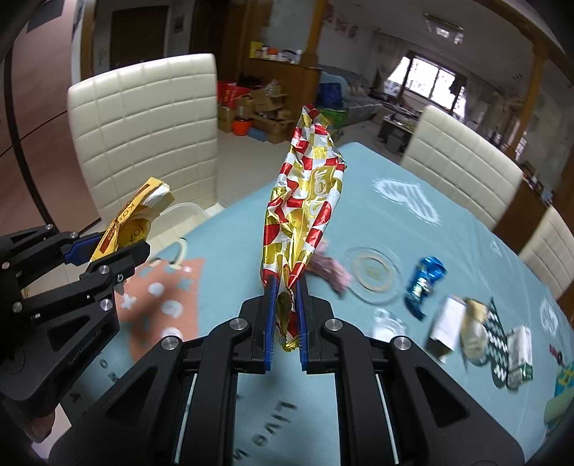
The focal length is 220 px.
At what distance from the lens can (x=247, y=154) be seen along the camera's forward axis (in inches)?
76.56

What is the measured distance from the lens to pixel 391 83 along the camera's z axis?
4196 millimetres

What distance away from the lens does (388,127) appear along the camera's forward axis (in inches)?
106.77

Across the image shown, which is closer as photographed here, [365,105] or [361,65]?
[365,105]

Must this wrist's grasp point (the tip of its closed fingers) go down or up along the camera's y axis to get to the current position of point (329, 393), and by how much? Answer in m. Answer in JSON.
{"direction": "down", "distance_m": 0.111}

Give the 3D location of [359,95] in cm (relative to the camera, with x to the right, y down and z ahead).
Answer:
(151.3, -279.2, 380.3)

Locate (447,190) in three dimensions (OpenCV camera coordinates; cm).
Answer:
(50.3, -12.4, 54.8)

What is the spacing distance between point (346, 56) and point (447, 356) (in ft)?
16.378

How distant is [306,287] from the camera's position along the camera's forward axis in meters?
0.104

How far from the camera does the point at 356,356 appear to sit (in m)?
0.060

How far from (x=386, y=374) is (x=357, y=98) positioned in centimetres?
442.1

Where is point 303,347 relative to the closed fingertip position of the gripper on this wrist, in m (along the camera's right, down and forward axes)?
(0.005, 0.004, -0.060)

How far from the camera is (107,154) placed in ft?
1.167

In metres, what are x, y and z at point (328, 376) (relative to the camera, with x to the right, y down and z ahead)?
(0.038, 0.135, 0.169)

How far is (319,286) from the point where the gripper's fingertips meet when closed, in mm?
117

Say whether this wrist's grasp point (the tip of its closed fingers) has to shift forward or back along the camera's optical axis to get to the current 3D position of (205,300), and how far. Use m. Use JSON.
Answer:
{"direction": "forward", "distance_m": 0.074}

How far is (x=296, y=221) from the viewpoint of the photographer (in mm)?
149

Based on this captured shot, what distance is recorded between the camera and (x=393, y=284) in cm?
25.5

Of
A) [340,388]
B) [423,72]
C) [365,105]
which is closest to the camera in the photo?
[340,388]

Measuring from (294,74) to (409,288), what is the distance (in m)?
2.246

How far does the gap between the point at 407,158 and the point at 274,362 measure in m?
0.658

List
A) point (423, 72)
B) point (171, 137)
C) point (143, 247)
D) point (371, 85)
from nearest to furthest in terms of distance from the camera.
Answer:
point (143, 247), point (171, 137), point (423, 72), point (371, 85)

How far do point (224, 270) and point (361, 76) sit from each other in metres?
5.783

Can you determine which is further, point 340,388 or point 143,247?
point 143,247

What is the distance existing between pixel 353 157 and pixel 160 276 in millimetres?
473

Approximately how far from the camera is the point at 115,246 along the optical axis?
0.364 ft

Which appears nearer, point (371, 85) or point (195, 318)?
point (195, 318)
